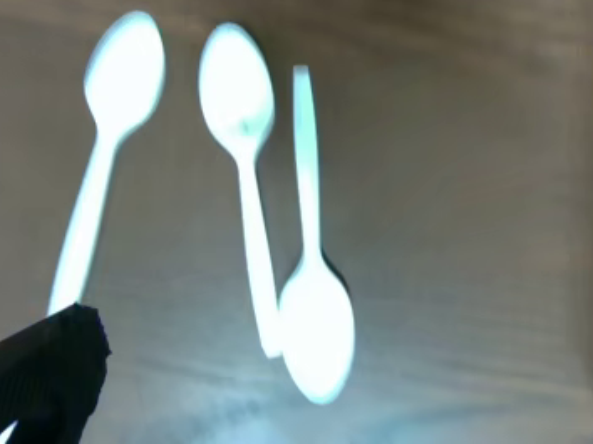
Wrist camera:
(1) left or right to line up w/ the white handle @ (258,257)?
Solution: It's left for the white handle @ (258,257).
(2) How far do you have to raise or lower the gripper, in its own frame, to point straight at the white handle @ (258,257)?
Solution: It's 10.7 cm down.
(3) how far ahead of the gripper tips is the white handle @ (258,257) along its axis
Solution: Approximately 15.9 cm.
